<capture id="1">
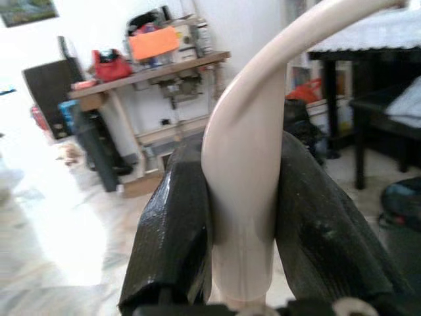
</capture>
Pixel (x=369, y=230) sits three inches from the camera.
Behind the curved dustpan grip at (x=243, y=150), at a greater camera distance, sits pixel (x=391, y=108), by thirty-two inches.
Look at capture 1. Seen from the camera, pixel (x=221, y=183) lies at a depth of three inches.
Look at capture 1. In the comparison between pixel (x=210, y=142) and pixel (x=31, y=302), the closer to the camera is pixel (x=210, y=142).
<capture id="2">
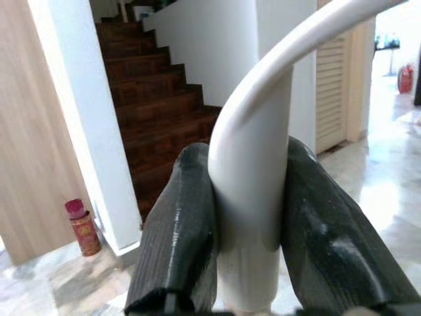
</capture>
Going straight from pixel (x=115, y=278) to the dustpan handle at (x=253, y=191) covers fifty-one inches.
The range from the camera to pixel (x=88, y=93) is thirty-nine inches.
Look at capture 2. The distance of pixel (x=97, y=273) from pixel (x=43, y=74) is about thirty-eight inches.
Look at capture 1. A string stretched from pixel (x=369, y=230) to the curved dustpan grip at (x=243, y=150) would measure two inches.
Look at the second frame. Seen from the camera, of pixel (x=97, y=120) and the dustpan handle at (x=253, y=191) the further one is pixel (x=97, y=120).
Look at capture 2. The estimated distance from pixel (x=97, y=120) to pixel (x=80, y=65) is eight inches.
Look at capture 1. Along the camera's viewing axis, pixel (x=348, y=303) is three inches out.
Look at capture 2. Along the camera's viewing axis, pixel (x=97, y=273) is forty-eight inches out.
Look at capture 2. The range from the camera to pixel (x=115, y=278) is forty-six inches.
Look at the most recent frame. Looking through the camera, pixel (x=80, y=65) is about thirty-eight inches away.
